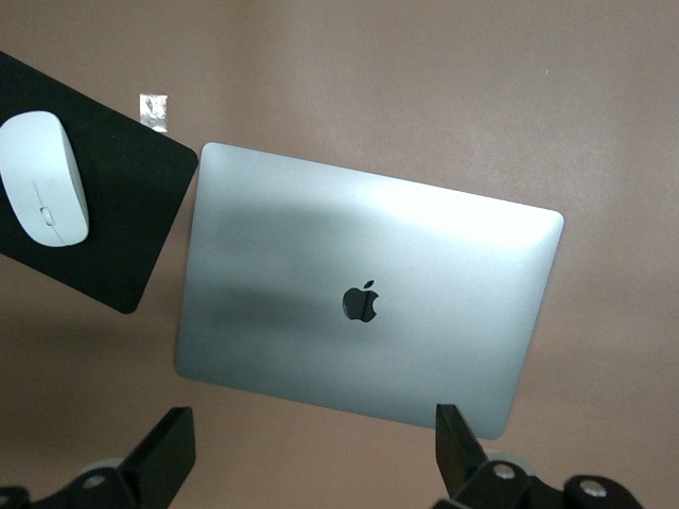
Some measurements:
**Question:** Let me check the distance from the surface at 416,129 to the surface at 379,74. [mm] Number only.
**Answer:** 53

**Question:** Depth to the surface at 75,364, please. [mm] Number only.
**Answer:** 384

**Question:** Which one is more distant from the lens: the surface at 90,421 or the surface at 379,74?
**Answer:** surface at 90,421

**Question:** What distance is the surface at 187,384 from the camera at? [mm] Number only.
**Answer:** 383

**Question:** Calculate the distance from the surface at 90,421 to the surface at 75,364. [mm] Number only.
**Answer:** 59

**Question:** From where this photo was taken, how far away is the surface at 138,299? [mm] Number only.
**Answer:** 371

